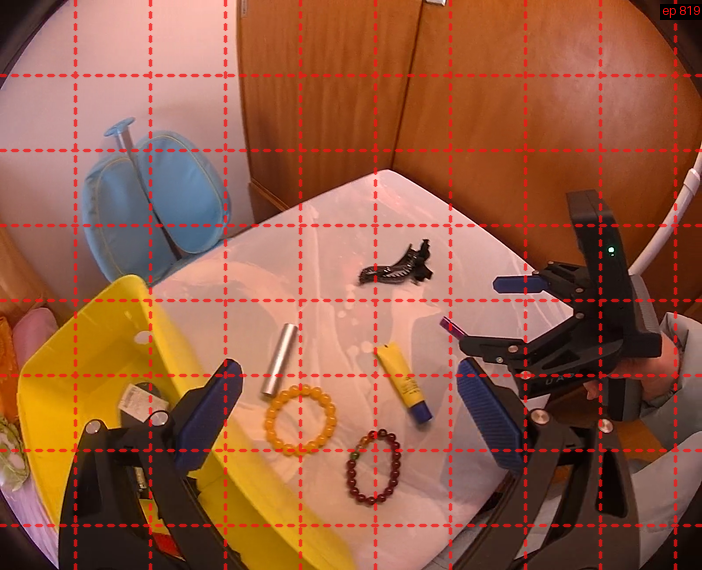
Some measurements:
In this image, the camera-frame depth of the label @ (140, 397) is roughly twenty-one centimetres.
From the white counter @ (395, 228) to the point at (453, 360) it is twenty-three centimetres.
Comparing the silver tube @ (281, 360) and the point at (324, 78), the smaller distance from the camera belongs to the silver tube @ (281, 360).
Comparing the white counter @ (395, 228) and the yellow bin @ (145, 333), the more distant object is the white counter.
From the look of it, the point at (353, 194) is forty-seven centimetres from the camera.
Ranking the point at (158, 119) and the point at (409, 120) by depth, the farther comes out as the point at (158, 119).
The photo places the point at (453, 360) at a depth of thirty centimetres.
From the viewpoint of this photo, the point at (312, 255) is thirty-eight centimetres away.
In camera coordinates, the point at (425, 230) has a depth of forty-three centimetres.
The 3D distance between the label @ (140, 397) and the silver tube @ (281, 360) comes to seventeen centimetres.
